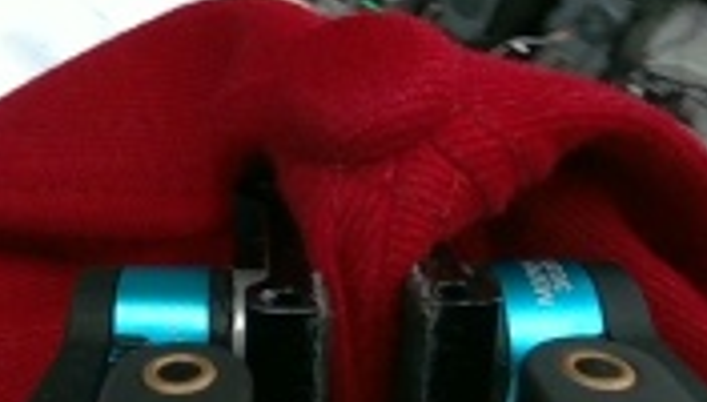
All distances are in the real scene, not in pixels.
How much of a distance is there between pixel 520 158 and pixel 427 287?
1.9 centimetres

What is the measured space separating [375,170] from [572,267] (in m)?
0.022

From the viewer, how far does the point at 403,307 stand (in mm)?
88

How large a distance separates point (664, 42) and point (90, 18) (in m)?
2.198

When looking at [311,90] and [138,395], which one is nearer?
[138,395]

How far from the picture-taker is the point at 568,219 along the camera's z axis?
10.8 cm

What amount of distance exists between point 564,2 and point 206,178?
178.2 centimetres

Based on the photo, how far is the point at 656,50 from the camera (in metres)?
2.388

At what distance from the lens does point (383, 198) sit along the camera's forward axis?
3.55 inches

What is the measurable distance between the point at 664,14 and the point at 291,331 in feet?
6.328

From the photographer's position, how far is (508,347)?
3.32 inches

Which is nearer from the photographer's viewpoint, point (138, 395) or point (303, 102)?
point (138, 395)

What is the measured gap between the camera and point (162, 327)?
83 millimetres

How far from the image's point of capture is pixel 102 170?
4.52 inches

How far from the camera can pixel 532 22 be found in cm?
180.5

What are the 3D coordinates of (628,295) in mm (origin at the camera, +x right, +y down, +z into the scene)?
(26, 9, 88)

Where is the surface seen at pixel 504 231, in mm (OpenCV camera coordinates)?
(18, 4, 112)

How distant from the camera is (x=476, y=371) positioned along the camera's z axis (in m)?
0.085

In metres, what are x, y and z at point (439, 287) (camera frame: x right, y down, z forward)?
(0.008, 0.008, 0.086)

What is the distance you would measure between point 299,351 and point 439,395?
0.014 metres

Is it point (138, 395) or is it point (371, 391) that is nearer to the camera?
point (138, 395)
